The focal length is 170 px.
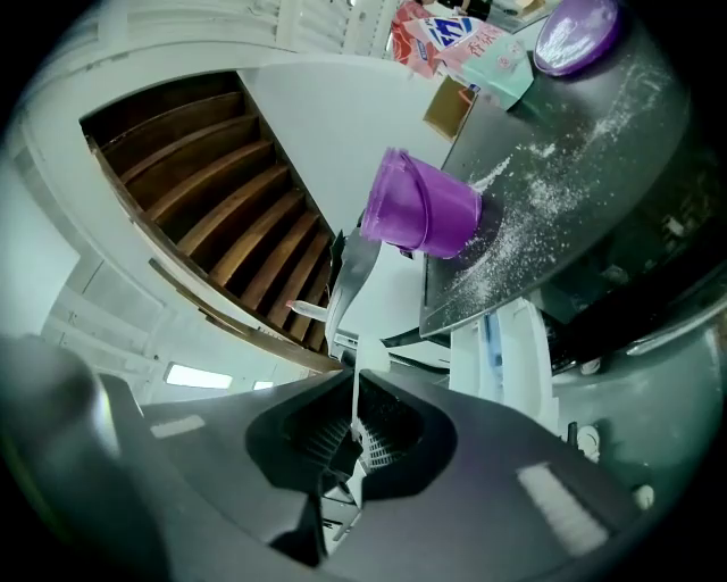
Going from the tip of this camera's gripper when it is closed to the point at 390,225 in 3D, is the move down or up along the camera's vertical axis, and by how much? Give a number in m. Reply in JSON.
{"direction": "up", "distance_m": 0.142}

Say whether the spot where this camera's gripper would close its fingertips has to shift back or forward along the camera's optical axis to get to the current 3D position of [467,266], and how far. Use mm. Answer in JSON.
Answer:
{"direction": "forward", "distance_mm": 112}

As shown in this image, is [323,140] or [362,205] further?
[362,205]

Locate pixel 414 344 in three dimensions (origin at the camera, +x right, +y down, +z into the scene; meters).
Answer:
(0.190, 0.209, 0.586)

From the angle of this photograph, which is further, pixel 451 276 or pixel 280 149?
pixel 280 149

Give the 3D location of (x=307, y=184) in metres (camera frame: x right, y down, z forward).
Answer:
(-0.511, -0.971, 1.450)

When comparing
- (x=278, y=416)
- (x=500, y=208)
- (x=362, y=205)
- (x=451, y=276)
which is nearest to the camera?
(x=278, y=416)

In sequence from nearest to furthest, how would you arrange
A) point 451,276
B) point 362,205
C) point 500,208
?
point 500,208, point 451,276, point 362,205

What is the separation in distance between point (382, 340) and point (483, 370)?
0.447m

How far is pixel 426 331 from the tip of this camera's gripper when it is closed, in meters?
0.210

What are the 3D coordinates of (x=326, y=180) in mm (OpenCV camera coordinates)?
(-313, -969, 1395)

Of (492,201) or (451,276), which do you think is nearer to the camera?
(492,201)

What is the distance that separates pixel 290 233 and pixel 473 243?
1541mm

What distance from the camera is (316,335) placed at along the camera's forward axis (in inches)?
69.09

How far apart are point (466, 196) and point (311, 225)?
5.231ft

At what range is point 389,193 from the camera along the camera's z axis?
0.207 metres

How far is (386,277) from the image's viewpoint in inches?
21.05

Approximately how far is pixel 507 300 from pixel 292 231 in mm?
1635

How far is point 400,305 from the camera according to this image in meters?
0.534

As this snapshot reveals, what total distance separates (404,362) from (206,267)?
1.252 meters

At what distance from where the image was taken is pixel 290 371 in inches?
154.61

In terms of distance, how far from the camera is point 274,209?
1278 millimetres

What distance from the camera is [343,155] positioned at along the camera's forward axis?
3.949 feet

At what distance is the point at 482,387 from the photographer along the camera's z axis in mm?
176

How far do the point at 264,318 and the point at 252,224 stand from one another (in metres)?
0.723

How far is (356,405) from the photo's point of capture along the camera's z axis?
0.096 metres

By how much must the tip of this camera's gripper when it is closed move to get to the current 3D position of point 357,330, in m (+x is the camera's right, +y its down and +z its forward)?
(-0.007, 0.105, 0.509)
